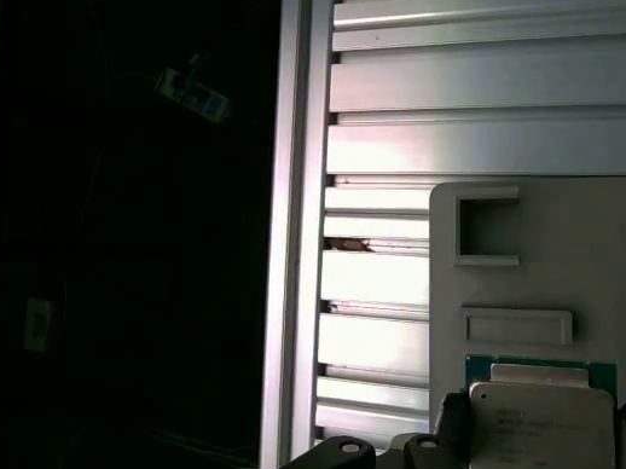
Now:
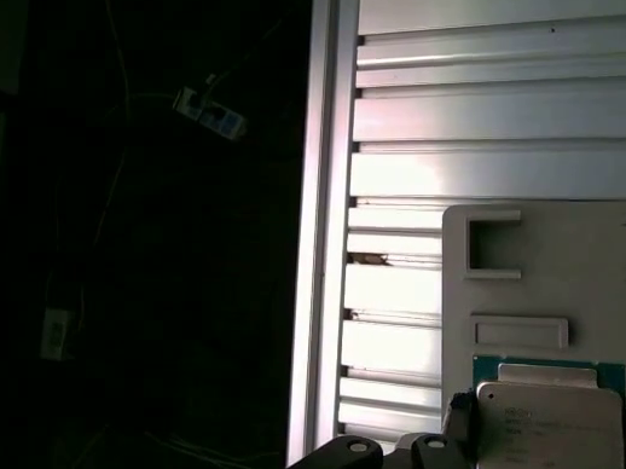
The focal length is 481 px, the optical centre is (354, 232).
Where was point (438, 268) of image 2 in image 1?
[424, 255]
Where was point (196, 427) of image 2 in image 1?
[188, 417]
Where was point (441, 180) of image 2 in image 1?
[429, 155]
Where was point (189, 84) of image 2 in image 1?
[171, 64]
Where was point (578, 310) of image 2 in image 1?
[583, 301]
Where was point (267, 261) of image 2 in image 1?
[258, 248]
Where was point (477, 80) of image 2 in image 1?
[470, 40]
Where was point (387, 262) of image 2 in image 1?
[368, 248]
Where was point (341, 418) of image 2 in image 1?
[318, 422]
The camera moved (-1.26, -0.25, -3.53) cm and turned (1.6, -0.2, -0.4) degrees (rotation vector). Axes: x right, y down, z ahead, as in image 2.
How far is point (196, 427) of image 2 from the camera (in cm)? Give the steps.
In image 1: (188, 417)
Lens distortion: small
Corrected for the turn = (188, 417) rotated by (-1.6, 0.2, 0.4) degrees = (187, 431)
Disparity in x = 187 - 196 = -9 px, too small to triangulate
Depth by eye ~ 126.8 cm
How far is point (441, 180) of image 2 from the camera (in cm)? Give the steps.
In image 1: (429, 155)
Lens distortion: small
Corrected for the turn = (429, 155) rotated by (-1.6, 0.2, 0.4) degrees = (431, 169)
Disparity in y = 169 - 180 = -11 px
Pixels from centre = 169 - 232 = -63 px
Depth = (focal length * move down - pixels from centre * move ahead) / disparity = (481 * (-0.25) - (-63) * (-3.53)) / (-11) = (-120.25 - 222.39) / (-11) = -342.64 / (-11) = 31.1 cm
